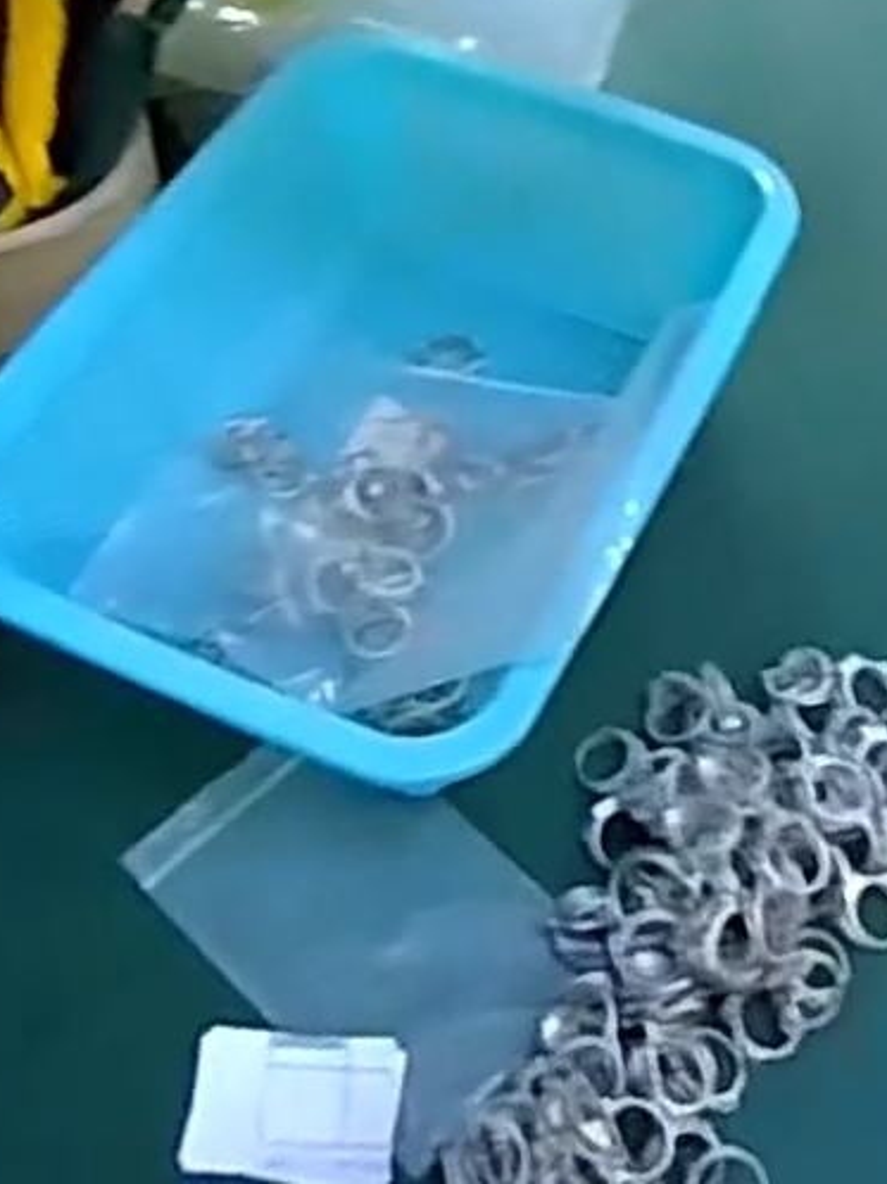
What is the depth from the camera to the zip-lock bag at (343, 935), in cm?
45.8
